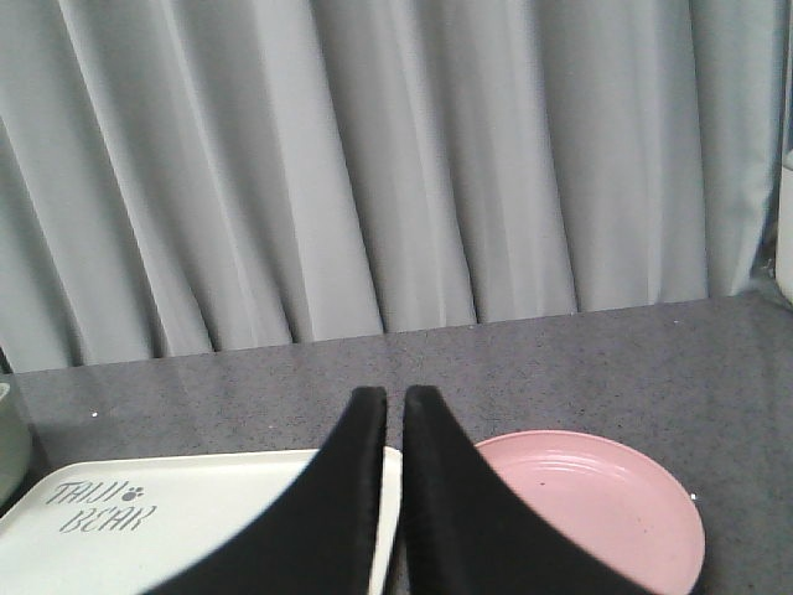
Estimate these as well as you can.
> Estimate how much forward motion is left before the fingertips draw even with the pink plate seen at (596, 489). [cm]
About 28.5 centimeters
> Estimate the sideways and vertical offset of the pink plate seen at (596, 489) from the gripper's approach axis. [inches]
6.2 inches right / 9.9 inches down
